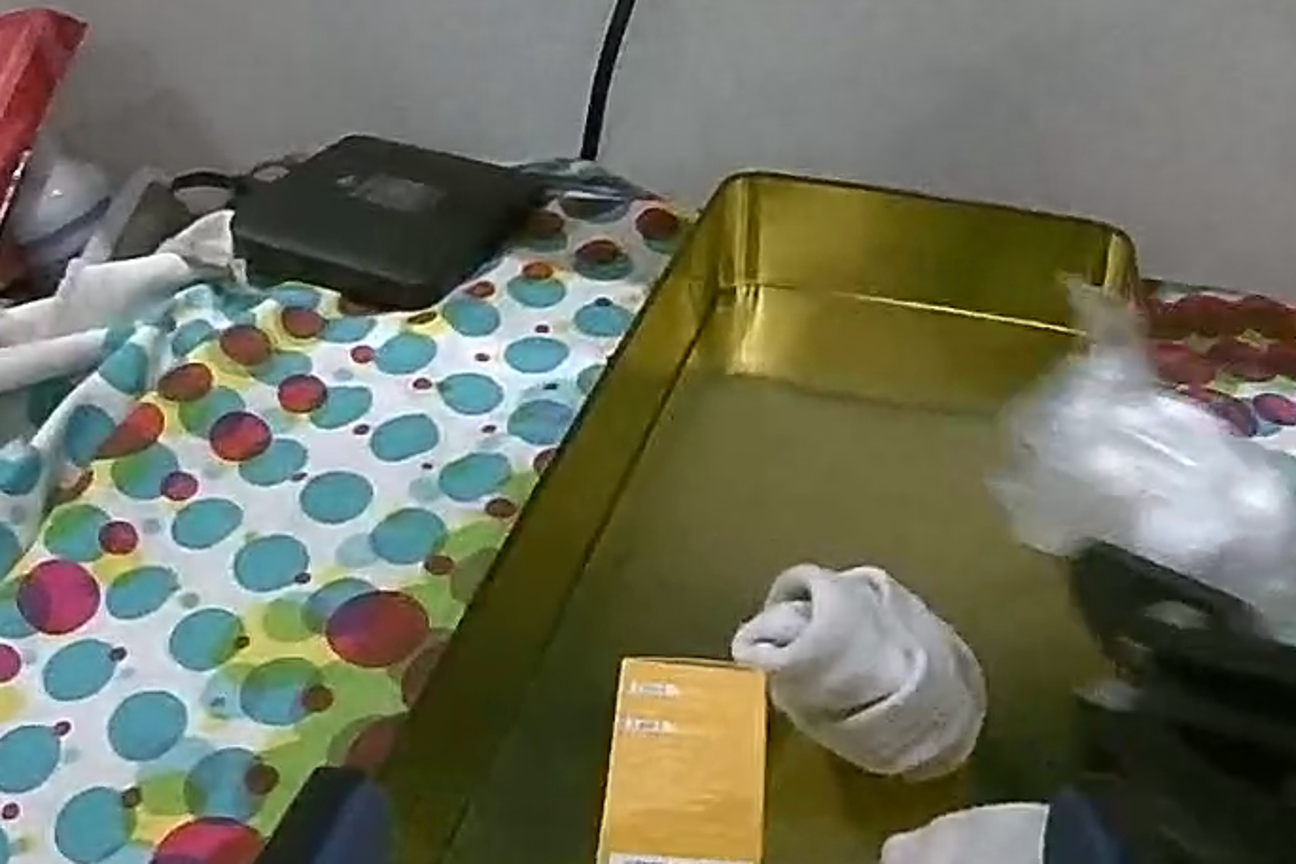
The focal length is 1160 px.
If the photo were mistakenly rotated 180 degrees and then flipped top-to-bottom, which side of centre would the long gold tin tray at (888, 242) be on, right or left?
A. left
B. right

A. left

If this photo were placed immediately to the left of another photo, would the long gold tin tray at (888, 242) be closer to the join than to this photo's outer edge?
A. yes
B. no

A. yes

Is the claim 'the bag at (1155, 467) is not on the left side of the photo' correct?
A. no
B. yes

B. yes

